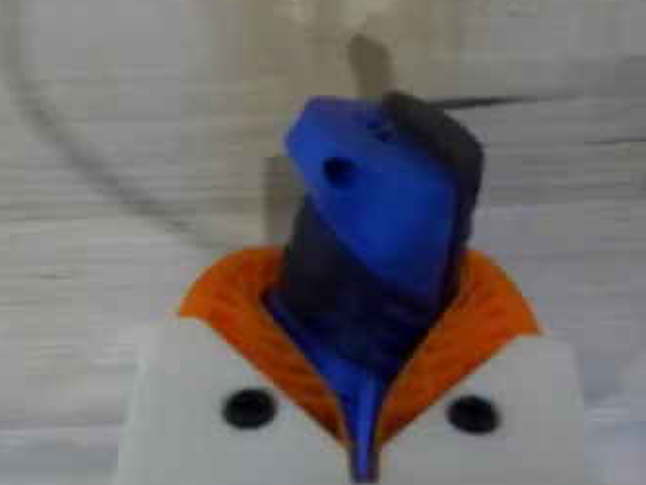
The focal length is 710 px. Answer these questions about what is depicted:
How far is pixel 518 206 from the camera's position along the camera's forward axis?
0.750 ft

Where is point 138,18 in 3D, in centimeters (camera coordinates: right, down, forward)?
(-5.2, -6.4, 20.1)

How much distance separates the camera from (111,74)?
0.210 meters

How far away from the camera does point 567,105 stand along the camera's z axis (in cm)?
21.2

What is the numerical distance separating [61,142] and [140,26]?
4.6 cm

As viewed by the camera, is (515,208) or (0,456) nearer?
(515,208)

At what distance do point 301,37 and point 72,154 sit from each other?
0.080 meters

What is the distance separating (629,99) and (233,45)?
11.9cm

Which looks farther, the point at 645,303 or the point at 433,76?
the point at 645,303

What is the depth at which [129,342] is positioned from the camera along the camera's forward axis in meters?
0.255

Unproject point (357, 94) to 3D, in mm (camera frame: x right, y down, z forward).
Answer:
(10, -44, 210)

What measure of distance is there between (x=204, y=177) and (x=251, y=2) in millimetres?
56

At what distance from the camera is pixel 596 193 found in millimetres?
226

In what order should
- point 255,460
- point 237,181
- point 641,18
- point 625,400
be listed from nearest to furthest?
point 255,460
point 641,18
point 237,181
point 625,400

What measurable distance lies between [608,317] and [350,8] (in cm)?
14.0

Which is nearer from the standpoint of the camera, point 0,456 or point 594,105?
point 594,105

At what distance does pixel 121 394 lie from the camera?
0.875ft

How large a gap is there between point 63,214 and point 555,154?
0.158 metres

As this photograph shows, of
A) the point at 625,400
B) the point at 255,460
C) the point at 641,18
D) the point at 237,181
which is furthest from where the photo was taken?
the point at 625,400

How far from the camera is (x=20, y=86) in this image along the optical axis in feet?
0.695

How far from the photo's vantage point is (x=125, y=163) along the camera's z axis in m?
0.224

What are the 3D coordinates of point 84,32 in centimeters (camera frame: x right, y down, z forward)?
(-6.8, -6.0, 20.4)

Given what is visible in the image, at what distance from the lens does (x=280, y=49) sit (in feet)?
0.673
